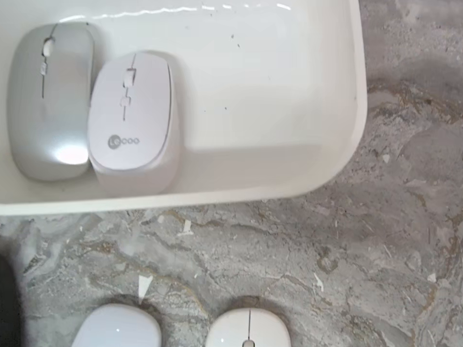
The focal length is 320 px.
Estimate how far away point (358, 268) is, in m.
0.235
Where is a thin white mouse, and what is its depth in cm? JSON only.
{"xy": [113, 339], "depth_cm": 21.3}
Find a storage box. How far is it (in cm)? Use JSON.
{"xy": [254, 79], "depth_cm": 24.9}
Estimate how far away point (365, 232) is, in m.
0.238
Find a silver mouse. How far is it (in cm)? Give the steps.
Position in the image: (48, 100)
Opposite edges: (44, 181), (53, 25)
Apparent size = √((53 - 44)² + (181 - 25)²) = 156 px
Actual size ≈ 10.7 cm
Distance = focal length · actual size / apparent size = 320 · 10.7 / 156 = 21.9 cm
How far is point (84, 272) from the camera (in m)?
0.236
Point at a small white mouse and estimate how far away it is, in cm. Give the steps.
Position in the image: (131, 113)
Opposite edges: (87, 129), (178, 119)
Apparent size = √((178 - 87)² + (129 - 119)²) = 92 px
Actual size ≈ 6.1 cm
Distance = focal length · actual size / apparent size = 320 · 6.1 / 92 = 21.2 cm
